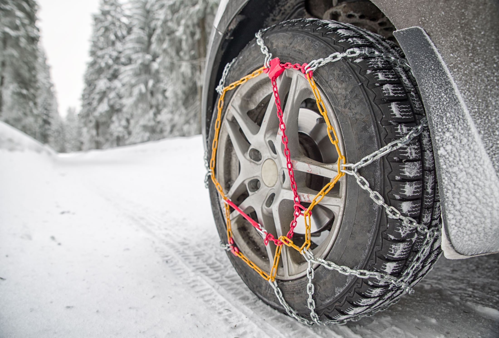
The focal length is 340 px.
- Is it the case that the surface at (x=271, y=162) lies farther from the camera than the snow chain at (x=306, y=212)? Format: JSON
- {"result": true}
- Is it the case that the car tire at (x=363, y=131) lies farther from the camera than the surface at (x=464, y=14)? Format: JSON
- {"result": true}
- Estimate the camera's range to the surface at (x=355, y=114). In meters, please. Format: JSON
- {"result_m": 0.694}
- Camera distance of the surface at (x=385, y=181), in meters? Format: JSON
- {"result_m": 0.661}
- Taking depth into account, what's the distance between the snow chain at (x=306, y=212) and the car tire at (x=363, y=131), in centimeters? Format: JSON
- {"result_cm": 22.4}
